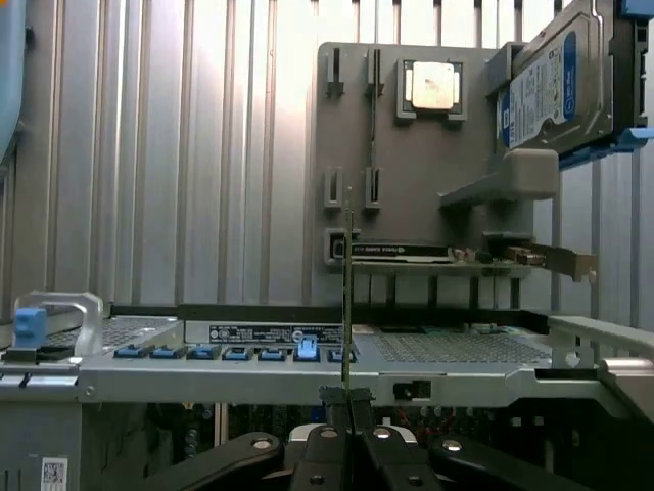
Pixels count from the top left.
Q: Which has the lower depth value, the point at 596,79 or the point at 412,19?
A: the point at 596,79
Q: So how far away from us is the point at 575,294 in this picture?
A: about 386 millimeters
Q: Can you tell how far the point at 606,122 is from the camera?
A: about 235 millimeters
Q: How far does the point at 437,286 lie from the point of view of this shot?
A: about 382 millimeters
Q: what is distance of the point at 381,152 to the camera
A: about 374 millimeters
Q: Estimate depth: the point at 364,56.
A: about 377 millimeters
